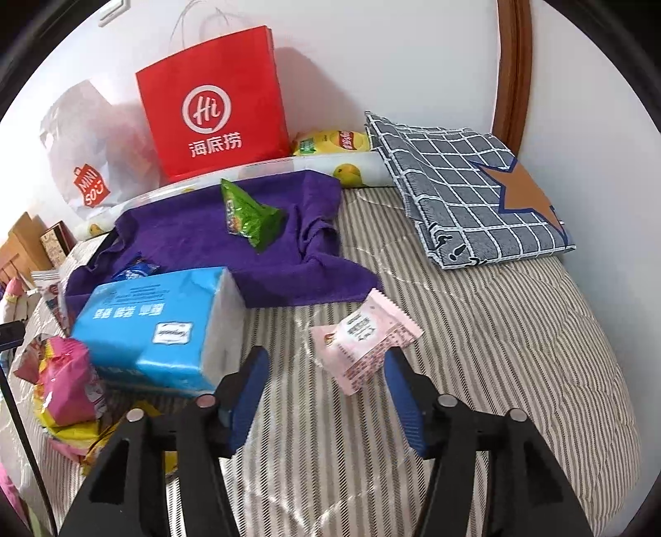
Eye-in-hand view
Prompt: How far is the folded checked cloth located at 467,186 from me, looking through this camera?
Response: About 0.291 m

Prompt: Q: distance between the small pink packet located at 364,339 and the blue tissue pack located at 157,326?
Response: About 0.143 m

Prompt: Work out whether the green packet located at 248,217 or the surface at 238,334 is the more distant one.
Response: The green packet located at 248,217

Prompt: Distance of the green packet located at 248,217 relative to the surface at 231,253?
Response: About 0.044 m

